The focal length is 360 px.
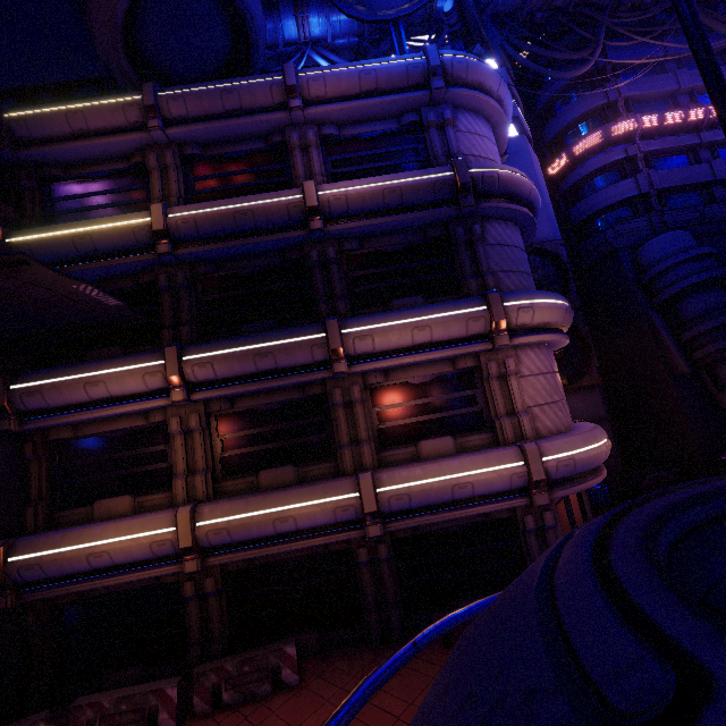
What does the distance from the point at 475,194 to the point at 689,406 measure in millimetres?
15087

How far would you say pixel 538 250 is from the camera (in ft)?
67.8

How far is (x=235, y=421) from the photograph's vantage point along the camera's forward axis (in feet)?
38.4

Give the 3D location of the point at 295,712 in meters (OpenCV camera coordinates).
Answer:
(-1.52, 7.87, 8.16)

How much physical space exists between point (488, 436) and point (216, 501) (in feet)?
27.5

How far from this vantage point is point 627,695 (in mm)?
1048

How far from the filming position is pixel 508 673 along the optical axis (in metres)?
1.47

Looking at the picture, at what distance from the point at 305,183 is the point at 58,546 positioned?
41.5 feet

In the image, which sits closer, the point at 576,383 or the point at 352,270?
the point at 352,270

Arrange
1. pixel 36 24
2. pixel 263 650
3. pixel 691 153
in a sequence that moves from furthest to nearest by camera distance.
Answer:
pixel 691 153
pixel 36 24
pixel 263 650

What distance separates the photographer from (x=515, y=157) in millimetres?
22438

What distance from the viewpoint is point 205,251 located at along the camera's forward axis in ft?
38.5

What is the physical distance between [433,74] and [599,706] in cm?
1615

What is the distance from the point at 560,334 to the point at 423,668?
10.5m

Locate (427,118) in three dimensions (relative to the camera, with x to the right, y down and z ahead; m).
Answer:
(2.33, -8.88, 13.19)

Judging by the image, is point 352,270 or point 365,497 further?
point 352,270

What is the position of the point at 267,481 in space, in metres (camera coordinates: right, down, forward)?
(-2.91, 3.60, 11.03)

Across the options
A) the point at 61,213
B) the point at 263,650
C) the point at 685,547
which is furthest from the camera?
the point at 61,213

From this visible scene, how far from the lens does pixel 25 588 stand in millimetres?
10023

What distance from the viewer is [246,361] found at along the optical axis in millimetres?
10797

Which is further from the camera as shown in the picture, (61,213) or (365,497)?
(61,213)

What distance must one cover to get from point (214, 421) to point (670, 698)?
12016mm

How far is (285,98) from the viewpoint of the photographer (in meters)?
12.6
